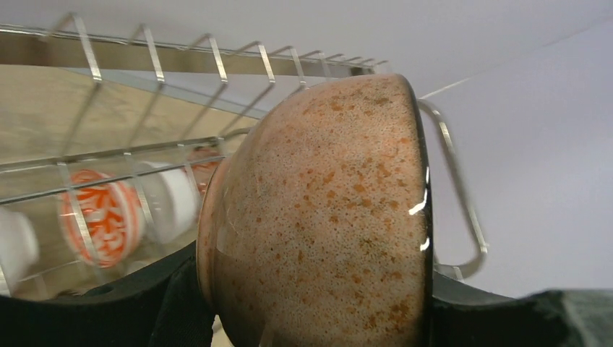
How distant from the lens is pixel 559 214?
0.593m

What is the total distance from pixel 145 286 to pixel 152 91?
53.6 cm

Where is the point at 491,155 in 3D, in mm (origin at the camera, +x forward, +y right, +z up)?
(679, 398, 47)

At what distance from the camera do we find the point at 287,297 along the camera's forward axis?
7.3cm

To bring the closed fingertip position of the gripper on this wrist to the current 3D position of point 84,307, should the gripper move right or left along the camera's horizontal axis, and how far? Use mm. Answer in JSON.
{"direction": "left", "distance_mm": 31}

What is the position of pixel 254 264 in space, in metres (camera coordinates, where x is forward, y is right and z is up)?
(0.076, -0.014, -0.021)

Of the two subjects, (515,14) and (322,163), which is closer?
(322,163)

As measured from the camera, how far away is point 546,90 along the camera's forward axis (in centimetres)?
62.7

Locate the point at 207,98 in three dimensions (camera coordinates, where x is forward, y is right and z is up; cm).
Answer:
(60.7, -20.3, 15.3)

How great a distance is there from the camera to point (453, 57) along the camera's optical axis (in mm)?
625

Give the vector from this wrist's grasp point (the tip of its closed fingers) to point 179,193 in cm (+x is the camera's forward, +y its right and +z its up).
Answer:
(23.0, -15.3, 0.4)

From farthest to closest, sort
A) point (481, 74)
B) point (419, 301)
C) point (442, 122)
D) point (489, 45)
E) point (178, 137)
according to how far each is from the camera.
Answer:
point (481, 74)
point (489, 45)
point (178, 137)
point (442, 122)
point (419, 301)

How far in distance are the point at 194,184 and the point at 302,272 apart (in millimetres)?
378

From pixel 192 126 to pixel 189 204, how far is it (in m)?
0.229

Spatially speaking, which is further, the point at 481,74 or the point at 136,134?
the point at 481,74

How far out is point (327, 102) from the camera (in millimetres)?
85

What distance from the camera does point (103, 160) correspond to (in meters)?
0.446

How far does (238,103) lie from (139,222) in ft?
1.245

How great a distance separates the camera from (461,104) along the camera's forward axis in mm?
731

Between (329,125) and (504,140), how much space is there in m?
0.719

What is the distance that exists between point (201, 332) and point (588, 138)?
2.444 ft

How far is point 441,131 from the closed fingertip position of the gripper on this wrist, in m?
0.222

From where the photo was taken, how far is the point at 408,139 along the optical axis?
74 millimetres

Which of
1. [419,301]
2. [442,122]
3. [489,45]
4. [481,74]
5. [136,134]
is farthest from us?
[481,74]

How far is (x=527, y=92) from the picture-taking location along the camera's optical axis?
648 millimetres

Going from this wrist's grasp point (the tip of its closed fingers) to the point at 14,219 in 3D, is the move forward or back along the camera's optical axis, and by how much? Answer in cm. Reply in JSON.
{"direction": "forward", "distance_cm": 13.6}
